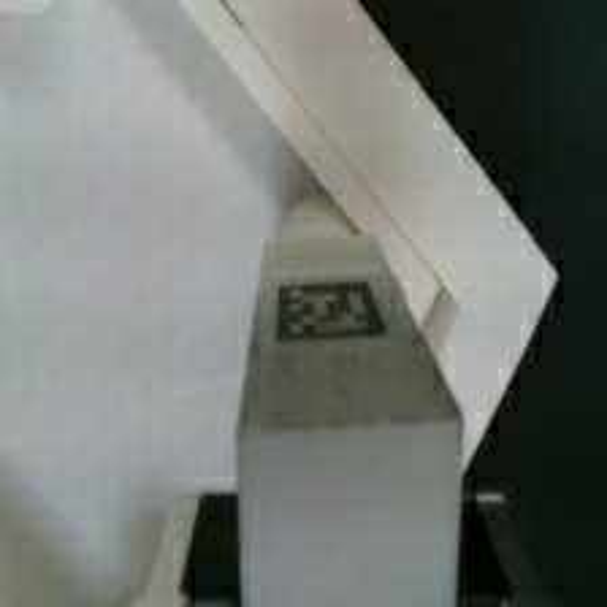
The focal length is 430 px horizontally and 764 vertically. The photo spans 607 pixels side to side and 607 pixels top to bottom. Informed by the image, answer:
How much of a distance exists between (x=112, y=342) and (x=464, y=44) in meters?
0.132

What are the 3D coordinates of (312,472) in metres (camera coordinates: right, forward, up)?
(0.001, 0.059, -0.014)

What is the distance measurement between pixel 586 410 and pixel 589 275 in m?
0.028

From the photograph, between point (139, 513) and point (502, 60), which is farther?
point (139, 513)

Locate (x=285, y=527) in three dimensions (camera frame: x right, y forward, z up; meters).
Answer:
(-0.003, 0.060, -0.018)

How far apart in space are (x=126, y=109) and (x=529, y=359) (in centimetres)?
14.6

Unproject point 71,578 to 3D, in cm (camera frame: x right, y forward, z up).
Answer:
(-9.4, 17.0, -6.2)

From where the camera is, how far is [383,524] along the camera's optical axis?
6.0 centimetres

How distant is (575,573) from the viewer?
0.539 ft

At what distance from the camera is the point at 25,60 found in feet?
0.455

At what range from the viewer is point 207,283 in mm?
149

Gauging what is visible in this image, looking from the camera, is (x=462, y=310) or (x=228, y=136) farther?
(x=228, y=136)

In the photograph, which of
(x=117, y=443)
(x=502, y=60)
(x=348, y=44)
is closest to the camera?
(x=348, y=44)

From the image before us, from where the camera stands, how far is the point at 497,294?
0.119m

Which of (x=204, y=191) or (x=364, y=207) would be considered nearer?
(x=364, y=207)

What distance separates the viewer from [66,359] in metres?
0.155

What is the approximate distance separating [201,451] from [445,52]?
115 millimetres

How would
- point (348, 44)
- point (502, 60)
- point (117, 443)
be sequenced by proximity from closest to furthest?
point (348, 44)
point (502, 60)
point (117, 443)

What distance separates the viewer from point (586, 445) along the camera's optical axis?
15.6 centimetres

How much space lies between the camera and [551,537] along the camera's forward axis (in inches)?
6.38

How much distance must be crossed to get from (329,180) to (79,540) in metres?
0.128

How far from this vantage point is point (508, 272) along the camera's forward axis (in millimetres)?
118

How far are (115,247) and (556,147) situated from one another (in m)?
0.148
